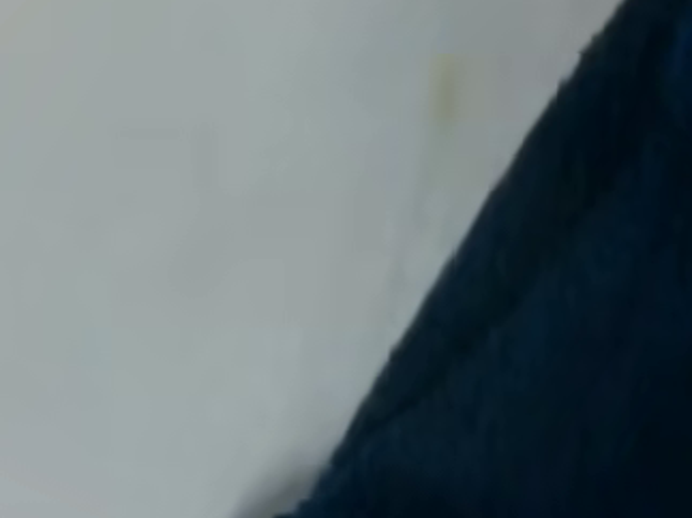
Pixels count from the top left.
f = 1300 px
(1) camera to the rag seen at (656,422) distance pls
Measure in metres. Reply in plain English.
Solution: The rag seen at (656,422) lies at roughly 0.125 metres from the camera.
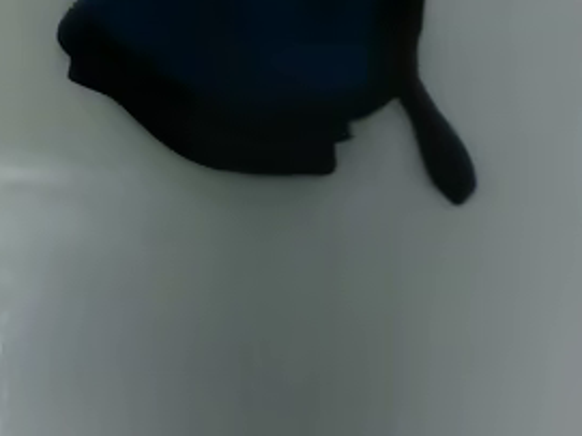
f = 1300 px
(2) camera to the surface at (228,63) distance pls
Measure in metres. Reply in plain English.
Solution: The surface at (228,63) lies at roughly 0.394 metres from the camera.
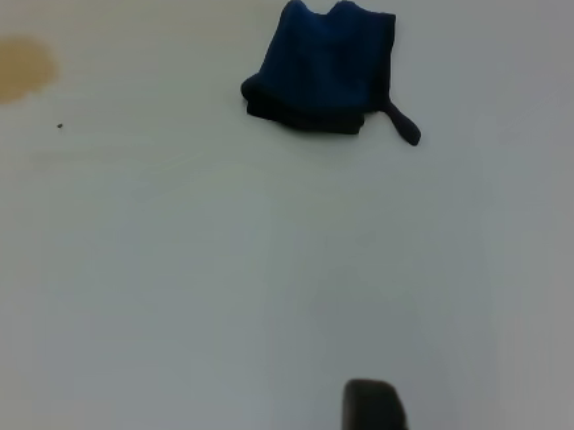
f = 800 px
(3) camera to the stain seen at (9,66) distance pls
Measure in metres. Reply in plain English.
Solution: The stain seen at (9,66) lies at roughly 0.614 metres from the camera.
